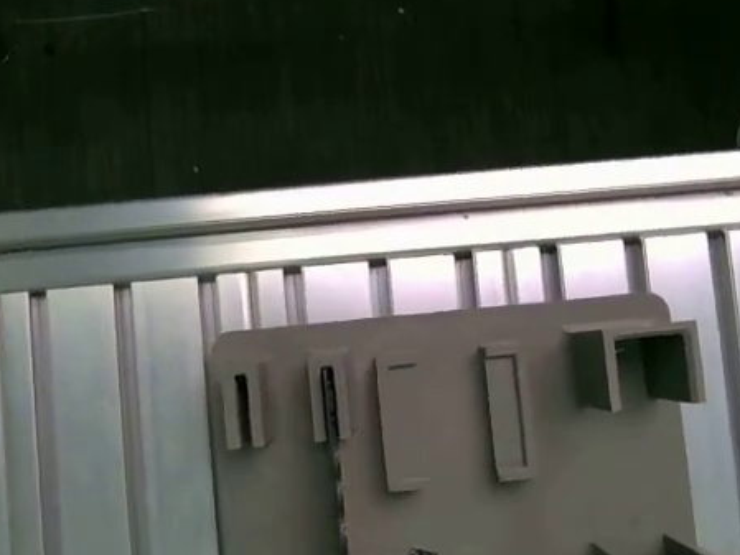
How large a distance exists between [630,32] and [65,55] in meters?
0.992

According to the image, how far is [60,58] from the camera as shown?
1.133 metres

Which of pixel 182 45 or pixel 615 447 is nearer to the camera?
pixel 615 447

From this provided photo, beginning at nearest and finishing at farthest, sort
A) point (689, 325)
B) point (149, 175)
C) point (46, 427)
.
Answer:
point (689, 325), point (46, 427), point (149, 175)

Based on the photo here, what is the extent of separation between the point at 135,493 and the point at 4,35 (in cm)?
112.9

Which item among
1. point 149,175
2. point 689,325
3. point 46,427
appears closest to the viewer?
point 689,325

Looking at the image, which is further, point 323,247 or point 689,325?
point 323,247

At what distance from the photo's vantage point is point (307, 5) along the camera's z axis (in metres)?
1.162

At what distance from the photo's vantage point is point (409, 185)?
0.306 meters

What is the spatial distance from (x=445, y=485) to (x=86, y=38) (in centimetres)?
112.4

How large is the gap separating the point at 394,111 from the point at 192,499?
0.949 metres

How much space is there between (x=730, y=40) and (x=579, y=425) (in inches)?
45.84

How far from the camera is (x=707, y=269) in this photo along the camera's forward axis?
0.307 meters

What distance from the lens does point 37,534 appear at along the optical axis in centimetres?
28.3

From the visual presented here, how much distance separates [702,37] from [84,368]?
1244mm

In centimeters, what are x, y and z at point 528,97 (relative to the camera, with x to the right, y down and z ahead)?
(27.4, -31.1, 115.8)

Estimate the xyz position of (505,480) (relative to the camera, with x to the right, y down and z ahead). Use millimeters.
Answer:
(57, 86, 275)

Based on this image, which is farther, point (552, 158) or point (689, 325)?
point (552, 158)

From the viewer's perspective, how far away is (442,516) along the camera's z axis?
0.928 ft

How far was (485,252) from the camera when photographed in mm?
305

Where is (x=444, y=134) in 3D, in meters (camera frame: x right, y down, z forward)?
(0.127, -0.246, 1.143)

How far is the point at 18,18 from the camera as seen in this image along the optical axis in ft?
3.732

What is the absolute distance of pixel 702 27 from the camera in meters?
1.195
